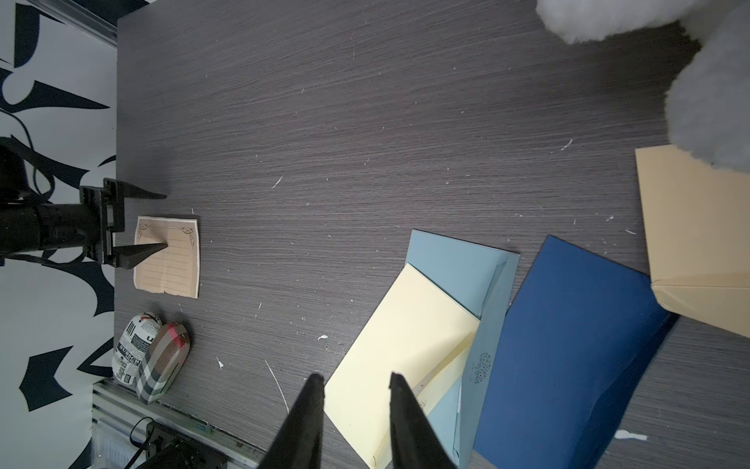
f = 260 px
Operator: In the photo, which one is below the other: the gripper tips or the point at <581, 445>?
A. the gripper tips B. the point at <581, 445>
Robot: B
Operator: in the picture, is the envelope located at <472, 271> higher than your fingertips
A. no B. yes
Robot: B
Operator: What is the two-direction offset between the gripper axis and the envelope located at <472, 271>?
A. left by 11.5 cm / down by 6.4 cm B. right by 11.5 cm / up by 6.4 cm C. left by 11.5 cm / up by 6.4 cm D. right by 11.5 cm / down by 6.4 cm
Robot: D
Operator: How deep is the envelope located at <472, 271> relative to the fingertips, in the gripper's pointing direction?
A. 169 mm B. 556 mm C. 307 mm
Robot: A
